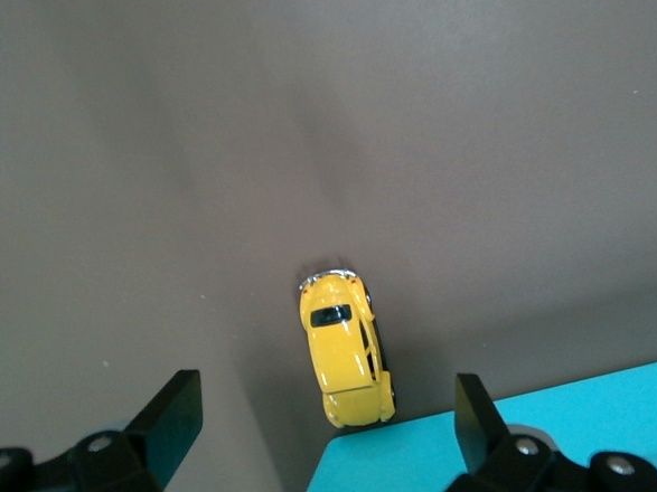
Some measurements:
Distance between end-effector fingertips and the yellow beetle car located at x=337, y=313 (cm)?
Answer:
10.2 centimetres
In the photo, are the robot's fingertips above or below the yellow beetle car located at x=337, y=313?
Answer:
below
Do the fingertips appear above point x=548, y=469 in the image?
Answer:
yes
